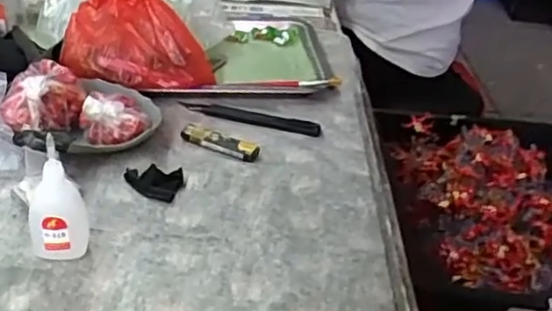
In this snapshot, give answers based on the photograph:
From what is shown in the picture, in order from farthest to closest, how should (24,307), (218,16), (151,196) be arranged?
(218,16) → (151,196) → (24,307)

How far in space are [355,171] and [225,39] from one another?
293mm

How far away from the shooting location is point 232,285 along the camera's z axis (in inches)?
17.54

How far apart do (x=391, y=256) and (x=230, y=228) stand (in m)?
0.127

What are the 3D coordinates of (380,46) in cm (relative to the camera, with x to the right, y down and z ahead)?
(18.4, -20.0, 119.3)

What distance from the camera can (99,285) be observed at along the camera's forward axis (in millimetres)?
432

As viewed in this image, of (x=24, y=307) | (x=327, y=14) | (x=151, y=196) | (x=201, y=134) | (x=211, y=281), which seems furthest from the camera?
(x=327, y=14)

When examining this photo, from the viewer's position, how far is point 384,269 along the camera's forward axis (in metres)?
0.480

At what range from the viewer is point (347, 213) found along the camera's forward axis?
53.3 centimetres

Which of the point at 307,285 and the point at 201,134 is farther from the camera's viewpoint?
the point at 201,134

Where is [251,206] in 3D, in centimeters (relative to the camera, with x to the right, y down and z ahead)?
(-2.2, 4.4, 52.3)

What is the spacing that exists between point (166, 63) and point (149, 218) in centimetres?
20.4

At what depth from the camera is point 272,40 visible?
80.9 centimetres

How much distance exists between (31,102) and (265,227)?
24.7 cm

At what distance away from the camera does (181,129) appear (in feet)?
2.040

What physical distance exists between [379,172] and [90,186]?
10.66 inches

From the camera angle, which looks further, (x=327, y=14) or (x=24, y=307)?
(x=327, y=14)

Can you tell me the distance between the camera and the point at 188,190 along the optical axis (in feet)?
1.758

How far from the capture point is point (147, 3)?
0.624 m

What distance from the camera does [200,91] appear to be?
659mm

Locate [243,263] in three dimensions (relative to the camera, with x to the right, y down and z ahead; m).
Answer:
(-0.026, 0.083, 0.466)

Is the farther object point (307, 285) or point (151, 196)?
point (151, 196)

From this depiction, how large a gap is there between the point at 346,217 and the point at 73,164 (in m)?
0.249
